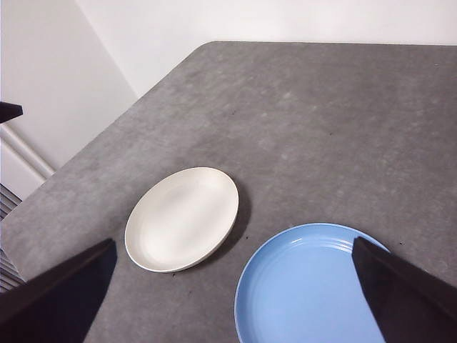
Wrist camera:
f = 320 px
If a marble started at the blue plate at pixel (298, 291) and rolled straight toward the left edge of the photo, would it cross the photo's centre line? Yes.
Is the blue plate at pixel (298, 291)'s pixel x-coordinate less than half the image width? No.
